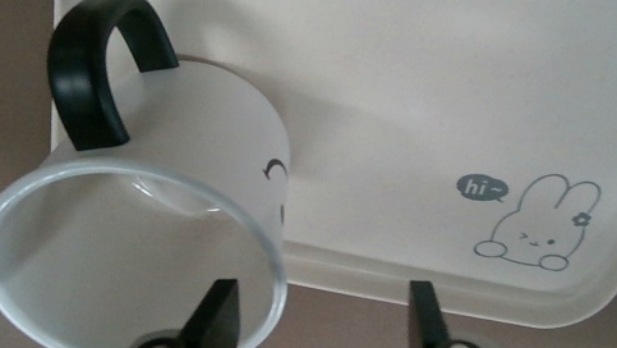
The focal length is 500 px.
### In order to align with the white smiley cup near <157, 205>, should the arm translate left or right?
Pretty sure it's left.

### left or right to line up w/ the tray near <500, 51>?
Right, judging by the image.

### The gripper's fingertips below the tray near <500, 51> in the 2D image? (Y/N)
Y.

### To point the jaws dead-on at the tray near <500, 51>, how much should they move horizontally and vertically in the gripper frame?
It's 2.9 in right and 3.7 in up.

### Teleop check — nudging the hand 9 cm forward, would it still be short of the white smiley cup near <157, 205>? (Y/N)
N

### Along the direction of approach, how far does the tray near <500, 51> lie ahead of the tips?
Roughly 2.3 in.

